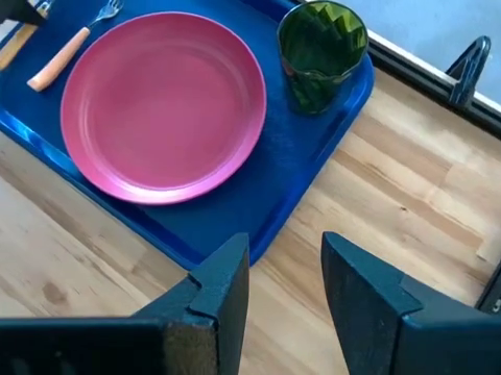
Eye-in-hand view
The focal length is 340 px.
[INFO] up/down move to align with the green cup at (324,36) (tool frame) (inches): up: 3.2
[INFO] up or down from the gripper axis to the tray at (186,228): down
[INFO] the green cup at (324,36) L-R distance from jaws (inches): right: 2.5
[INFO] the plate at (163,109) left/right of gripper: left
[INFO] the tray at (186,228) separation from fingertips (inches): 12.5
